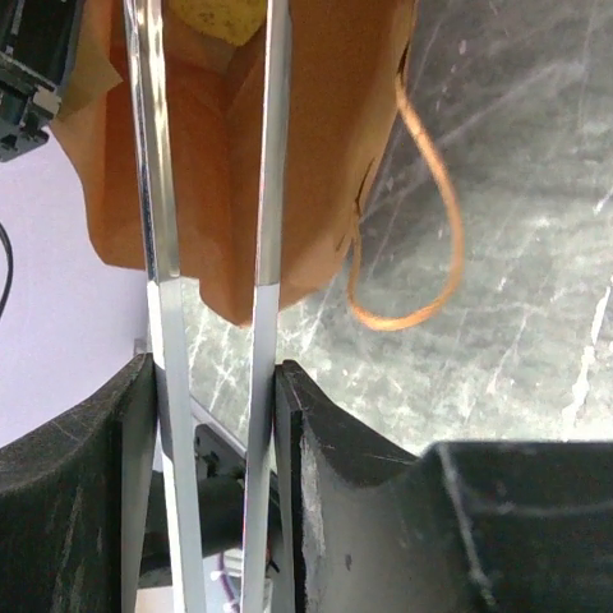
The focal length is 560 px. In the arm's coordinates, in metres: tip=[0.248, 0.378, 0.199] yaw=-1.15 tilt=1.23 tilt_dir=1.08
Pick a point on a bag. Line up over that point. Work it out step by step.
Bag: pixel (216, 133)
Going straight down, the gripper lands at: (593, 339)
Error right in the picture ~ -0.251 m
Error up in the picture ~ 0.141 m
Picture right, in the arm's axes = (cos(yaw), sin(yaw)) = (cos(-1.15), sin(-1.15)) = (0.408, -0.913)
Picture up, in the arm's axes = (-sin(yaw), cos(yaw)) = (0.913, 0.408)
Move = error right * picture right + error up * picture up = -0.251 * (0.408, -0.913) + 0.141 * (0.913, 0.408) = (0.026, 0.287) m
Goal = tip + move = (0.248, 0.378) + (0.026, 0.287) = (0.274, 0.665) m
Distance to move = sqrt(0.026**2 + 0.287**2) = 0.288 m
Lined up before the move (within 0.02 m)? 0.288 >= 0.02, so no
